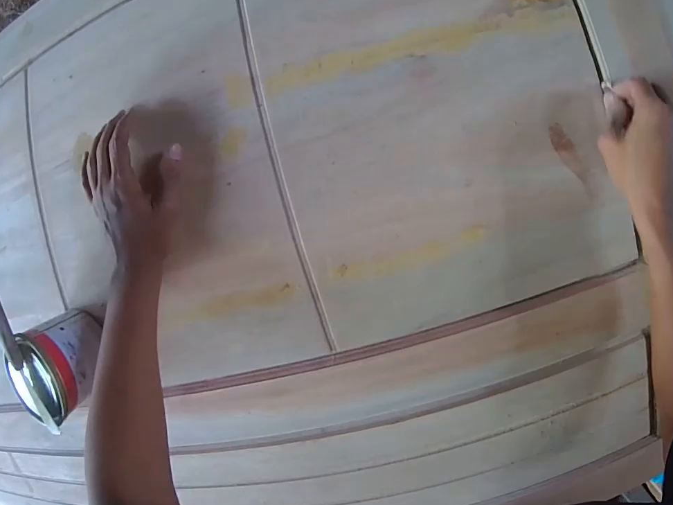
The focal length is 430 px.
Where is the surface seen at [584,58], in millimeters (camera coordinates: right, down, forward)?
(249, -200, 348)

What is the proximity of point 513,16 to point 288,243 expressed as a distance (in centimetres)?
32.5

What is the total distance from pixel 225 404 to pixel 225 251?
6.95 inches

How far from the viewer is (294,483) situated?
476mm

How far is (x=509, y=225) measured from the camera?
38.6cm

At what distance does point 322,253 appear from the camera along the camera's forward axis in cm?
41.8

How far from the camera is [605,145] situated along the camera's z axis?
0.325 metres

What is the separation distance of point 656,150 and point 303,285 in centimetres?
35.9

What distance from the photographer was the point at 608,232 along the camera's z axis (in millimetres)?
373

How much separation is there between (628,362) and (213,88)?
560 mm

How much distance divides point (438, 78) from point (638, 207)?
8.85 inches

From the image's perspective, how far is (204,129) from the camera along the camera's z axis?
40.8 centimetres

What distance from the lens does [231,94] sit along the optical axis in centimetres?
40.1

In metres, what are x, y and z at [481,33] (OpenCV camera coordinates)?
(0.136, -0.216, 0.360)

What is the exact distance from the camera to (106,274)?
45.8cm

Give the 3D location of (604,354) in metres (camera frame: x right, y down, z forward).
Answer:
(0.298, 0.125, 0.405)

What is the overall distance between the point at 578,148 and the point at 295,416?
16.33 inches

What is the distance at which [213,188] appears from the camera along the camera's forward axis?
417 mm

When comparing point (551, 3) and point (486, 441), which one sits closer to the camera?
point (551, 3)
